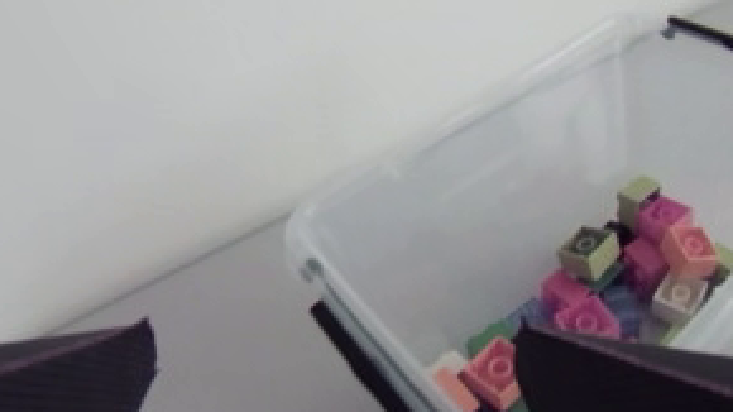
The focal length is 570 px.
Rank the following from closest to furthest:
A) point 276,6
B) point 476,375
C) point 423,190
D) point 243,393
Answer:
point 423,190
point 476,375
point 243,393
point 276,6

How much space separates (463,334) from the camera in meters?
0.373

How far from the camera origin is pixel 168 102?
49.5 centimetres

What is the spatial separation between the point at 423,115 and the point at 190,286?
0.301 metres

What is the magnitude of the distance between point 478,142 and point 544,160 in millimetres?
60

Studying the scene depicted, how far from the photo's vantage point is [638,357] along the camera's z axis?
66mm

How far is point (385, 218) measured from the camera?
0.303m

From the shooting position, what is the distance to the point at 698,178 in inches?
14.16

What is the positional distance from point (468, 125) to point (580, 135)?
3.88 inches

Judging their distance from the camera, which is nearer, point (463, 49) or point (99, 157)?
point (99, 157)

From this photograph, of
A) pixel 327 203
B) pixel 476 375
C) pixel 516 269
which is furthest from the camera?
pixel 516 269

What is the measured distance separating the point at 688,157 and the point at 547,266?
5.12 inches

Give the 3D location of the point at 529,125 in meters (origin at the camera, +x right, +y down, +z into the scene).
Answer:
(0.098, -0.048, 0.332)

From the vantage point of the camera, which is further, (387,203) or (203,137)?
(203,137)

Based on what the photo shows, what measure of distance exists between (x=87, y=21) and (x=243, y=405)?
344 mm

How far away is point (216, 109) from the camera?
51.7 centimetres

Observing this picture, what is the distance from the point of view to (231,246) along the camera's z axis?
583 millimetres

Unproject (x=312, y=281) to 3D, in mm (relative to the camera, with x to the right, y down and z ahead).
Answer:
(-25, 35, 260)

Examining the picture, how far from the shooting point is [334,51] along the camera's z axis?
533 mm

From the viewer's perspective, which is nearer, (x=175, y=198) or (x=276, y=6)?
(x=276, y=6)

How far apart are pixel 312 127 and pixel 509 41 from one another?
23.8 cm

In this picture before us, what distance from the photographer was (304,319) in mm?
474

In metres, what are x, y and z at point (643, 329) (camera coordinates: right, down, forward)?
(0.193, 0.087, 0.361)
